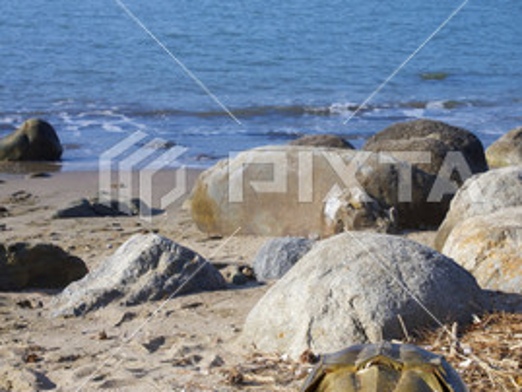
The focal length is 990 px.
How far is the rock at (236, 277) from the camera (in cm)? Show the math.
Edge pixels: (221, 274), (254, 274)
Actual span ≈ 22.7 cm
Span in the image = 254 − 221 = 33 px
Depth = focal length × actual span ÷ span in the image = 990 × 22.7 ÷ 33 = 681.0 cm
